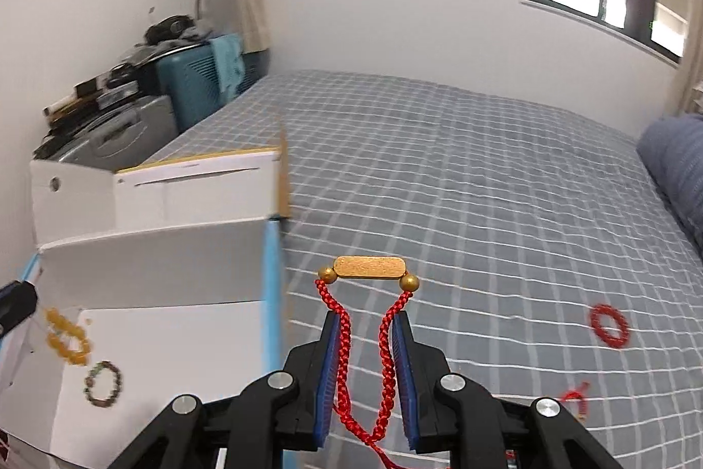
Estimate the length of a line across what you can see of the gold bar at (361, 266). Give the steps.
Physical span ≈ 2.9 cm
Edge pixels: (333, 266), (405, 268)
Span in pixels = √((405 − 333)² + (268 − 266)²) = 72 px
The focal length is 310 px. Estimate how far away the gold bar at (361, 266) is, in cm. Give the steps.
Distance from the camera = focal length × physical span / span in pixels = 310 × 2.9 / 72 = 12.5 cm
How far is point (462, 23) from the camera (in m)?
0.86
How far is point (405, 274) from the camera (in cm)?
12.8
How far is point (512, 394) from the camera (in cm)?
27.3
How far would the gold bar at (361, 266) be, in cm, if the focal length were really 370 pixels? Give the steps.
Distance from the camera = focal length × physical span / span in pixels = 370 × 2.9 / 72 = 14.9 cm
